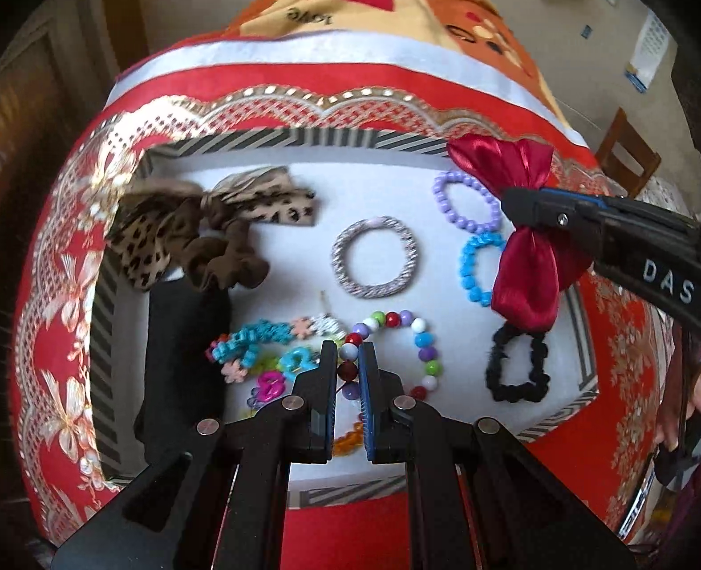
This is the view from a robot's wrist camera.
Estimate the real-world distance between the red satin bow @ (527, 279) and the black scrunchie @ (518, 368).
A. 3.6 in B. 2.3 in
A
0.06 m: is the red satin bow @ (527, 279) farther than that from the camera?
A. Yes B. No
A
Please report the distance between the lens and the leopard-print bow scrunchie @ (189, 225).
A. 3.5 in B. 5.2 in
B
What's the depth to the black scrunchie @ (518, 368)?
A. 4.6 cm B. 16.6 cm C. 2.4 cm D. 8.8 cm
B
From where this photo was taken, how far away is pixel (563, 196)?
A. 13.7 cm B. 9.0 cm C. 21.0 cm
B
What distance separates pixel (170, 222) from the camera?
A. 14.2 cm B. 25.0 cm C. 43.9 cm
A
